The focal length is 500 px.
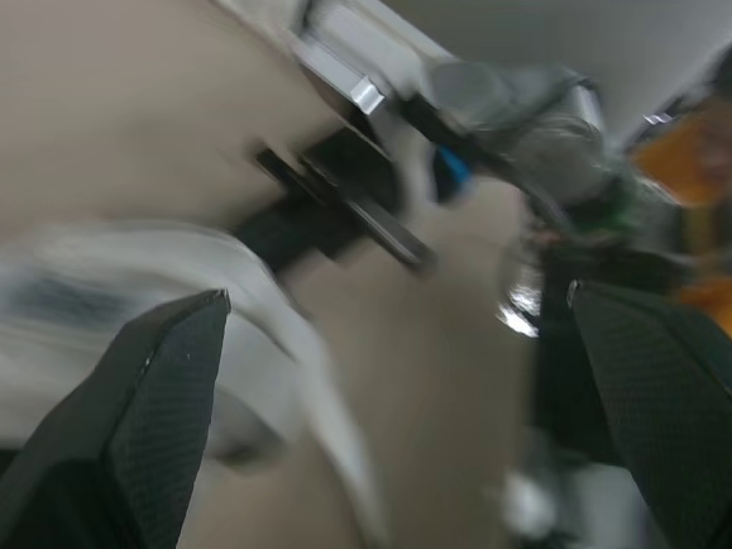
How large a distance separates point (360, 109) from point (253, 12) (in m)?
0.367

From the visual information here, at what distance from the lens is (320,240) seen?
0.765ft

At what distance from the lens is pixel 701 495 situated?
64 millimetres

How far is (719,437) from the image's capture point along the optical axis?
0.200 feet

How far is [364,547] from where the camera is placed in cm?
21.0

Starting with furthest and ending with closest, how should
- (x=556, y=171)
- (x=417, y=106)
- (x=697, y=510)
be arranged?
(x=556, y=171) → (x=417, y=106) → (x=697, y=510)

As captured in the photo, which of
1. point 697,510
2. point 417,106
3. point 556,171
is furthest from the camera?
point 556,171

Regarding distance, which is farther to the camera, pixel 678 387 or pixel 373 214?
pixel 373 214

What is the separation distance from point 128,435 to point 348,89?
0.148m

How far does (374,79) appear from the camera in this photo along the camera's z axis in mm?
177

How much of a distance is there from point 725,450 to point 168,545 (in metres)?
0.076

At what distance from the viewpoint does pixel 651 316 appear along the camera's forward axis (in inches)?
3.05

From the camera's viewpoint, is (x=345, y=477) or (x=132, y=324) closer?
(x=132, y=324)

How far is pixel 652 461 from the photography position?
0.075 metres

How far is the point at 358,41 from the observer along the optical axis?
178 mm

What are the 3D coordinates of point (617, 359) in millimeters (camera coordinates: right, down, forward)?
(44, 15, 86)

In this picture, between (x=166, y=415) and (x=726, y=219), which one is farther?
(x=726, y=219)

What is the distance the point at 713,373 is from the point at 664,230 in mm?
327

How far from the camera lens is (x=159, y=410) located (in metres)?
0.069

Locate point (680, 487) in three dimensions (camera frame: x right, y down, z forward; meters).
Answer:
(0.044, 0.030, 0.068)

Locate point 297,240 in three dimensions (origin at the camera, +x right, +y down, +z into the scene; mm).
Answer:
(-31, -15, 227)
